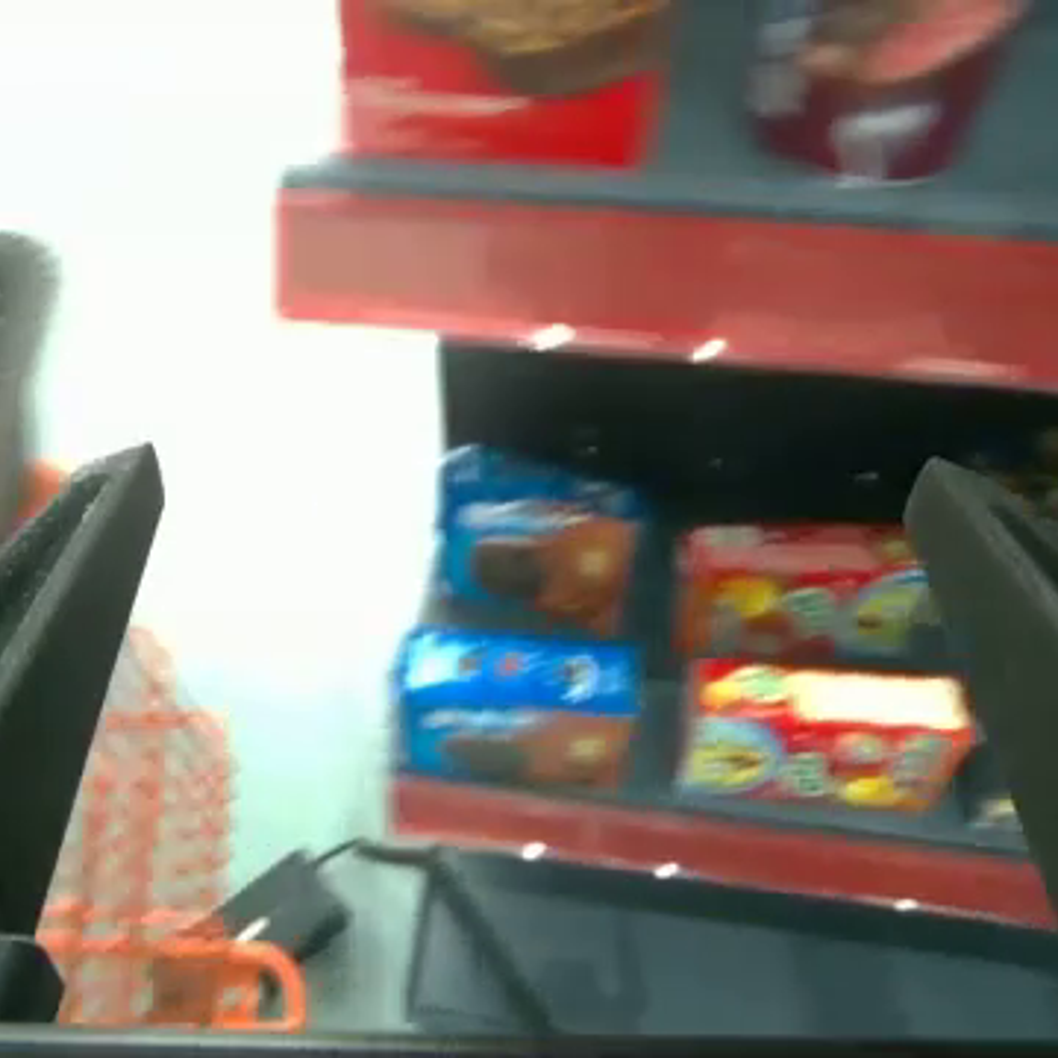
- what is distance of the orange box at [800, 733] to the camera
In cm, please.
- Approx. 53.9 centimeters
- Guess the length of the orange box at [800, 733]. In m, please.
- Approx. 0.154 meters
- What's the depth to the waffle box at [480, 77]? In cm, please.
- Approx. 27.6 centimeters
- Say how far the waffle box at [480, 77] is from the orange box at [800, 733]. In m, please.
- Approx. 0.403 meters
